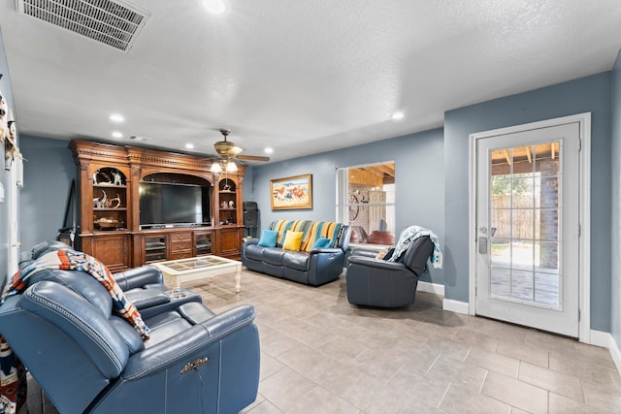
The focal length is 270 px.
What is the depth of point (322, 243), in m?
4.887
